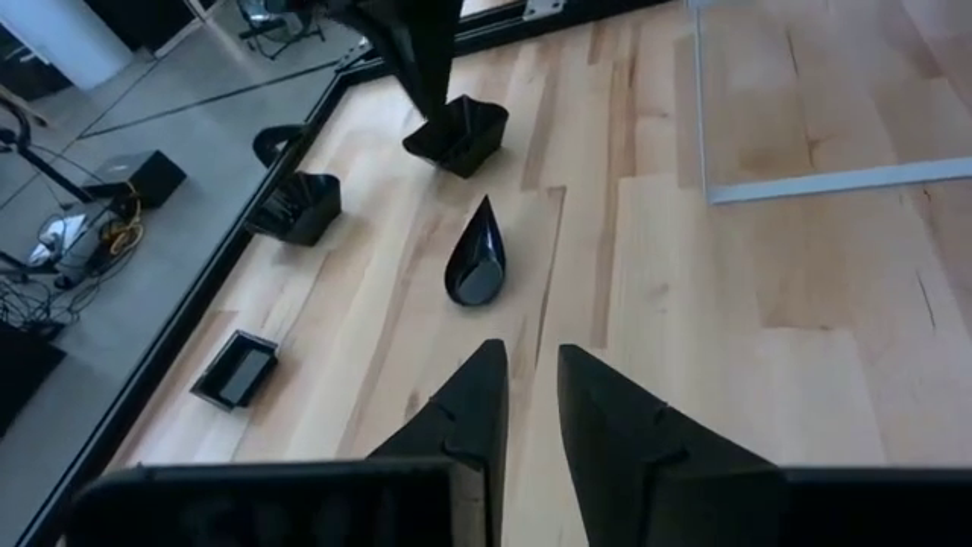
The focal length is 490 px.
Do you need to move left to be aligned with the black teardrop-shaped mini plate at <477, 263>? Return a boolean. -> True
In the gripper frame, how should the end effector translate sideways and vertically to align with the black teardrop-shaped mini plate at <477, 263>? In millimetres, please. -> Left by 20 mm, down by 57 mm.
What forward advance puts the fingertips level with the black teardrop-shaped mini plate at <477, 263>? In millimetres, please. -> 243 mm.
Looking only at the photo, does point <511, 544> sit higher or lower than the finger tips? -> Lower.
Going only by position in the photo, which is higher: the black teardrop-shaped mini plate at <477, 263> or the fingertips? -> The black teardrop-shaped mini plate at <477, 263>.
